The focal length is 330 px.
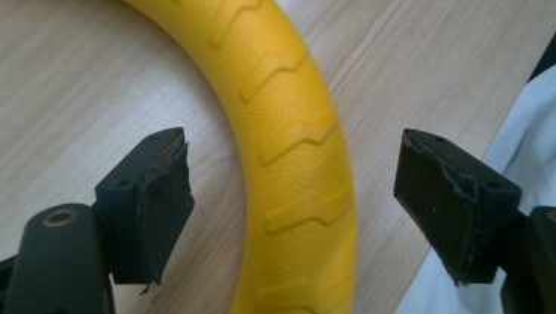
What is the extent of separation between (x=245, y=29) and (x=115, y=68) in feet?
0.23

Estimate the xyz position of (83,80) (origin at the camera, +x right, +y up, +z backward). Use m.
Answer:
(-0.088, 0.035, -0.146)

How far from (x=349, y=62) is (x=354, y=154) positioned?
52 mm

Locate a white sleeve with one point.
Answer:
(511, 162)

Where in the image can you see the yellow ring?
(295,148)

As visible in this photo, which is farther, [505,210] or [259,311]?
[259,311]

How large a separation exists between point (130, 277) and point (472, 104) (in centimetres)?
19.6

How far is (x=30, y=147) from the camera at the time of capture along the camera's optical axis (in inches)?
5.32

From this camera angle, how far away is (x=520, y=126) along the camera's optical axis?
216 mm

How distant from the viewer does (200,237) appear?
14.2 cm

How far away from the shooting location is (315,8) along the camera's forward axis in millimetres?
181

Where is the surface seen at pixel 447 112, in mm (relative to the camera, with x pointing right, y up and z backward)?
(96, 25, -186)

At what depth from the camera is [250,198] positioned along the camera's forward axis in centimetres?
12.3

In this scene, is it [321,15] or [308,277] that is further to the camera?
[321,15]

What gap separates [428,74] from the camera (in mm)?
188

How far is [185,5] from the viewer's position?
0.409 feet

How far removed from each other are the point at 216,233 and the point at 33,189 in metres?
0.08

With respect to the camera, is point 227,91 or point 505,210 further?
point 227,91

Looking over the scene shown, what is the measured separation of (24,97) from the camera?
13.9cm
